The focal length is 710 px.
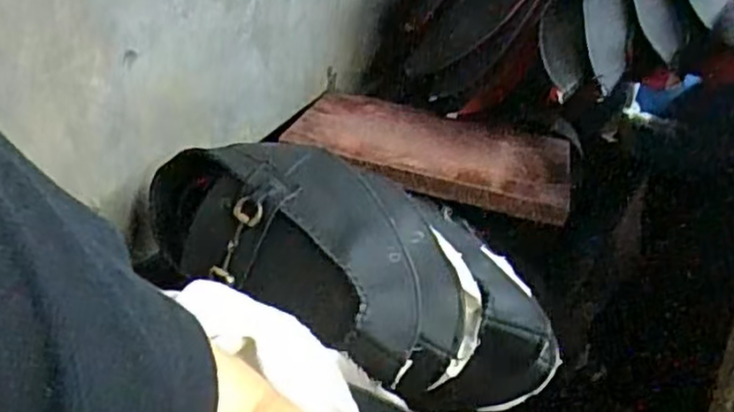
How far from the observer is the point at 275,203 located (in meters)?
0.518

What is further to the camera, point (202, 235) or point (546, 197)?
point (546, 197)

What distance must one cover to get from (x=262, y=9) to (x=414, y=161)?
0.209 meters

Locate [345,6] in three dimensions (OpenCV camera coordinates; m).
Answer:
(-0.025, -0.230, 0.816)

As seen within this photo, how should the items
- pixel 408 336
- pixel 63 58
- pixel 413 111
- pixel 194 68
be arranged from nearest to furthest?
pixel 408 336 < pixel 63 58 < pixel 194 68 < pixel 413 111

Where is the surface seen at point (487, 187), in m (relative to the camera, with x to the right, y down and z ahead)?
(0.110, -0.017, 0.645)

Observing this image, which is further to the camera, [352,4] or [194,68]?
[352,4]

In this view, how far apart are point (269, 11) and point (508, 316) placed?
0.394 m

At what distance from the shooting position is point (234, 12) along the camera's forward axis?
64.2 cm

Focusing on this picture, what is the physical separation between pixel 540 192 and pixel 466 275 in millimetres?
198

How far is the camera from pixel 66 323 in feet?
0.634

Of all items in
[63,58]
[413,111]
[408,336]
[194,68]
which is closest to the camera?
[408,336]

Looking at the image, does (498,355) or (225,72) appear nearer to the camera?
(498,355)

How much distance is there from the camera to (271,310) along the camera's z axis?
0.426m

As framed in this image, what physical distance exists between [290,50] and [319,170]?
280mm

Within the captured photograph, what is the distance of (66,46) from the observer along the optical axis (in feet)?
1.662

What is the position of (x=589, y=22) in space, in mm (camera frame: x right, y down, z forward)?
(216, -178, 686)

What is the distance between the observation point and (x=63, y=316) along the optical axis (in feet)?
0.631

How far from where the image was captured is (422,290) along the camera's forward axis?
1.615 ft

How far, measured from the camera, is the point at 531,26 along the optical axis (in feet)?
2.341

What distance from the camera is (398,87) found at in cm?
88.6

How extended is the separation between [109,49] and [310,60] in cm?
30.8

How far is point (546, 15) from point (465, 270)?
322 mm
